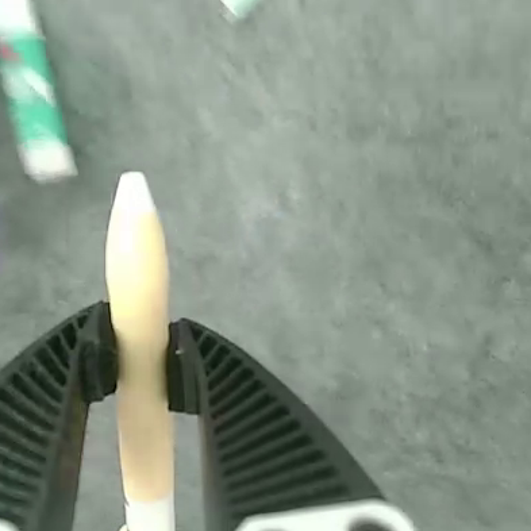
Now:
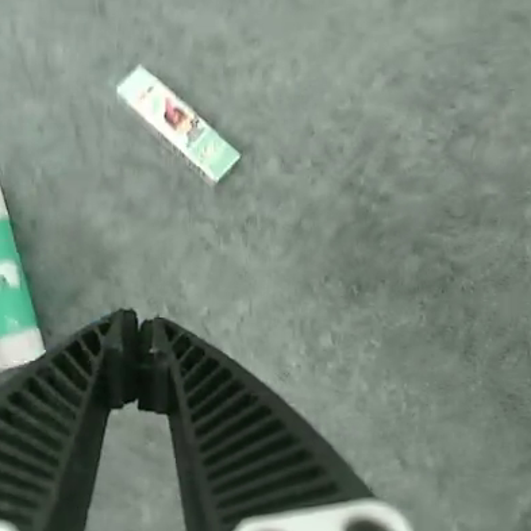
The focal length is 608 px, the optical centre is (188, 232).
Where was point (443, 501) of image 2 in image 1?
[418, 323]
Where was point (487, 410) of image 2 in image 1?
[467, 251]
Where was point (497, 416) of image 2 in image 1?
[476, 258]
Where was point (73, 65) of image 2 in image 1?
out of view
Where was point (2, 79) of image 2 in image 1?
out of view
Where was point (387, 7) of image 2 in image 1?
out of view
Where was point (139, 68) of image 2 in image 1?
out of view
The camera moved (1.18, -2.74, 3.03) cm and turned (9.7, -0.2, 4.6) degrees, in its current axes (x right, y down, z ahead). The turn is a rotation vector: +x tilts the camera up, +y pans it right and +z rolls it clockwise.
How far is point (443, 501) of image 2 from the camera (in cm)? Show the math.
In image 1: (418, 323)
Lens distortion: small
Without the rotation = (418, 323) rotated by (-9.7, 0.2, -4.6) degrees = (440, 412)
Shift in y = 412 − 501 = -89 px
Pixels from centre = 412 − 232 = 180 px
Depth = (focal length × move down − pixels from centre × move ahead) ÷ shift = (608 × (-2.74) − 180 × 3.03) ÷ (-89) = (-1665.92 − 545.4) ÷ (-89) = -2211.32 ÷ (-89) = 24.8 cm
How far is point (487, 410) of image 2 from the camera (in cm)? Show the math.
In image 1: (467, 251)
Lens distortion: small
Without the rotation = (467, 251) rotated by (-9.7, 0.2, -4.6) degrees = (479, 332)
Shift in y = 332 − 410 = -78 px
Pixels from centre = 332 − 232 = 100 px
Depth = (focal length × move down − pixels from centre × move ahead) ÷ shift = (608 × (-2.74) − 100 × 3.03) ÷ (-78) = (-1665.92 − 303) ÷ (-78) = -1968.92 ÷ (-78) = 25.2 cm
